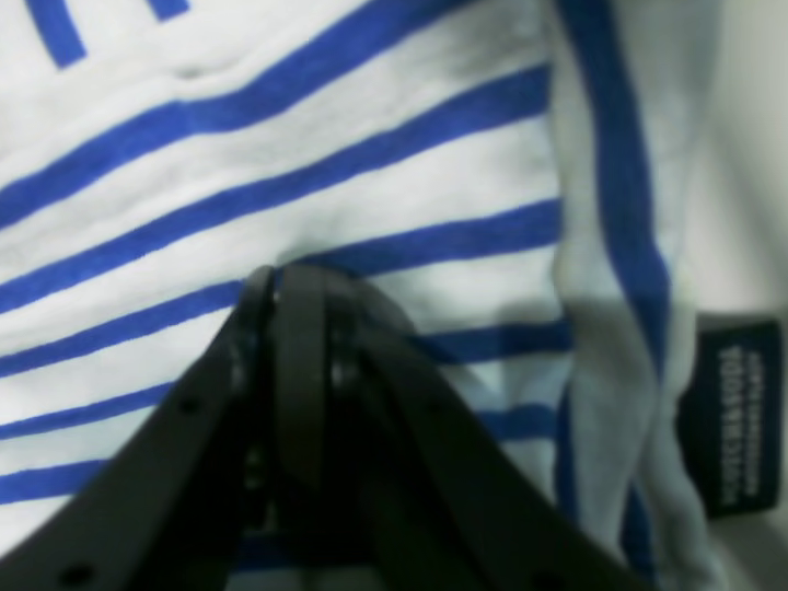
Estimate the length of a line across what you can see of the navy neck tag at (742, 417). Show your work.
Physical size: about 1.8 cm
Endpoints: (678, 415), (783, 419)
Size in the image = sqrt((783 - 678)^2 + (419 - 415)^2) = 105 px
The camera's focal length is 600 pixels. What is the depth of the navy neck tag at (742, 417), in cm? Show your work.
Depth = focal length * physical size / size in the image = 600 * 1.8 / 105 = 10.3 cm
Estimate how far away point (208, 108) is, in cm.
12.0
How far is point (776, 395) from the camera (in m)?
0.104
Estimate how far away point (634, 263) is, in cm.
10.3
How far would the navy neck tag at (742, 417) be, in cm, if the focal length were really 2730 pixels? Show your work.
Depth = focal length * physical size / size in the image = 2730 * 1.8 / 105 = 46.8 cm
